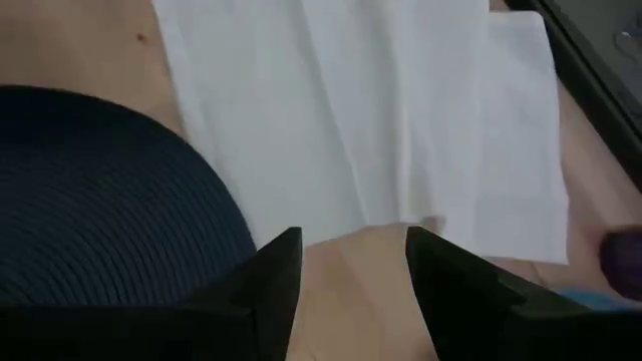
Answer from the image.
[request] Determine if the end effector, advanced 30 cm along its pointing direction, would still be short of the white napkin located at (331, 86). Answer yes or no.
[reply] no
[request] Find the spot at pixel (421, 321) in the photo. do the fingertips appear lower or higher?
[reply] higher
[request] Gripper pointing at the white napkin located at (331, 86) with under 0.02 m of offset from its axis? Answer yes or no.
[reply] no
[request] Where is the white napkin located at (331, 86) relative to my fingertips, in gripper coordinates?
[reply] left: 0.2 cm / up: 3.5 cm / forward: 18.1 cm
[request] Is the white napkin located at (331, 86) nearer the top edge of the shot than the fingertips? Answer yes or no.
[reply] yes
